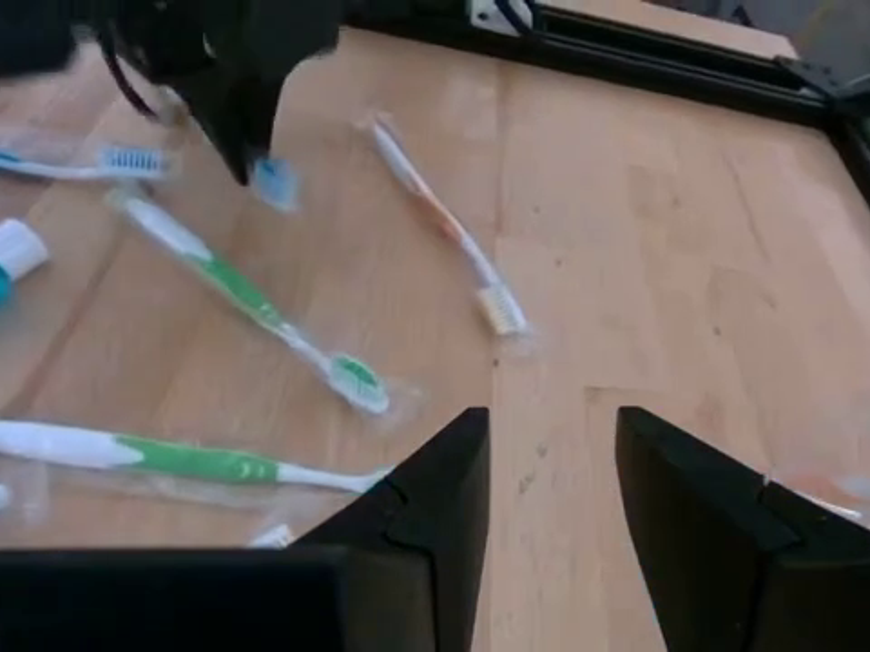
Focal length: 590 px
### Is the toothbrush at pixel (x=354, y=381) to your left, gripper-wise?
Yes

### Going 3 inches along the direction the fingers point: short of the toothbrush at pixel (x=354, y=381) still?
Yes

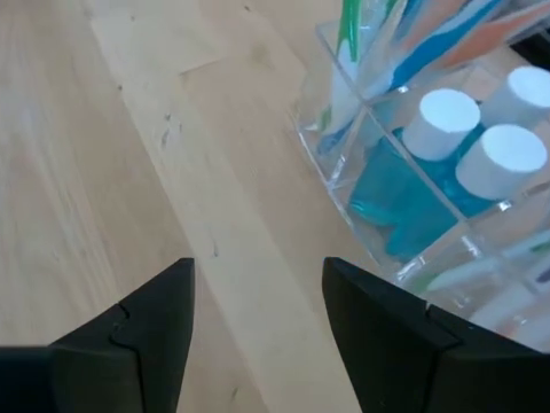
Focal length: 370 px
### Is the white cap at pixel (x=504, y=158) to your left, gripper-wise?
No

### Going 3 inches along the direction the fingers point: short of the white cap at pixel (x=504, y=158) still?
No

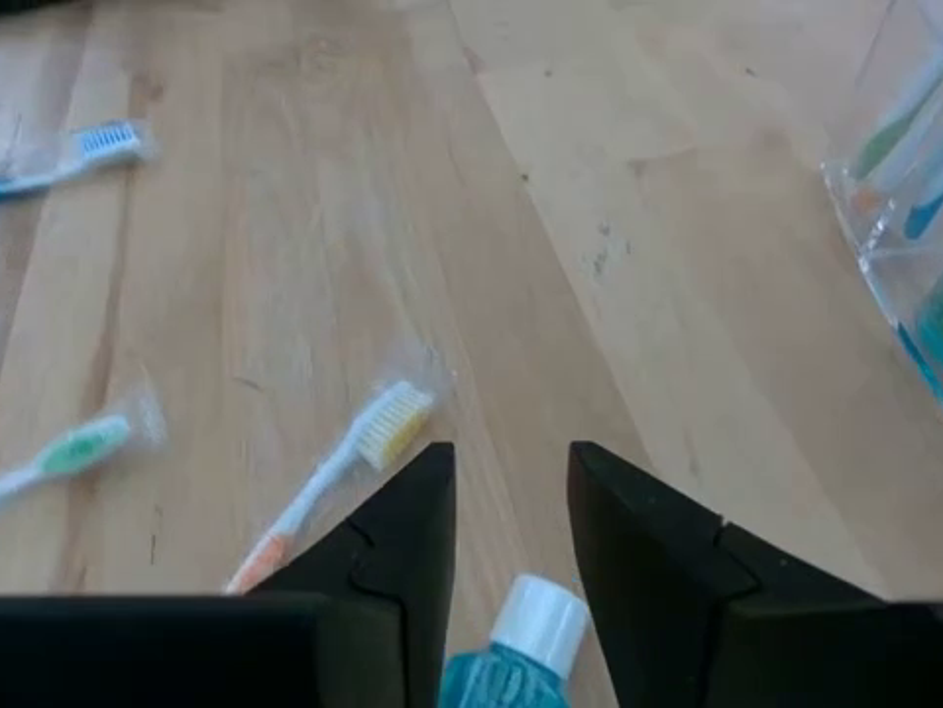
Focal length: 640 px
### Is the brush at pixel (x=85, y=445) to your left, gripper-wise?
Yes

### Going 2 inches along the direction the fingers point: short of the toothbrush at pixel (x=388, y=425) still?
Yes

